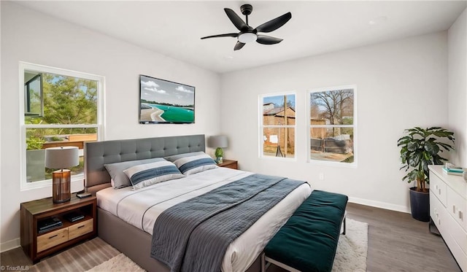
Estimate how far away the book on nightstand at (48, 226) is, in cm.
229.9
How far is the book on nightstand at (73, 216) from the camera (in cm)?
253.7
